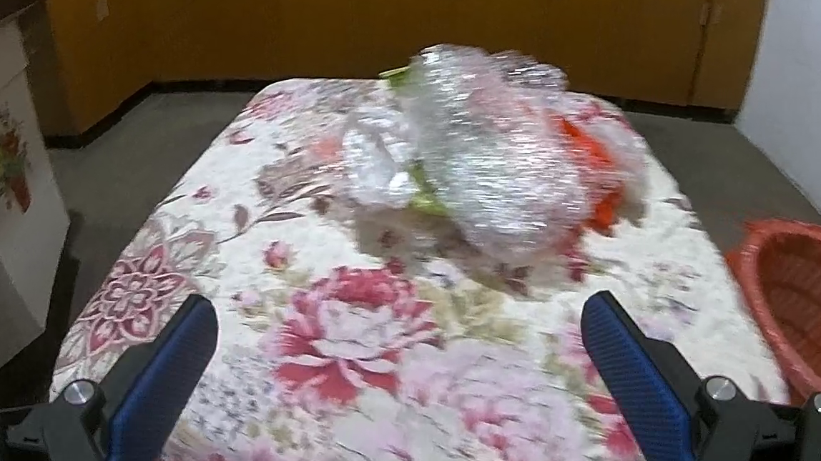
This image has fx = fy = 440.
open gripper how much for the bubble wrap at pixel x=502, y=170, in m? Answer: Maybe 0.114 meters.
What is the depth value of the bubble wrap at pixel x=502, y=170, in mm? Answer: Roughly 325 millimeters from the viewpoint.
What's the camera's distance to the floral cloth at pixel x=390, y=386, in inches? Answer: The depth is 9.7 inches.
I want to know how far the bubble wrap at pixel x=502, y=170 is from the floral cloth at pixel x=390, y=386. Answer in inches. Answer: Approximately 6.9 inches.
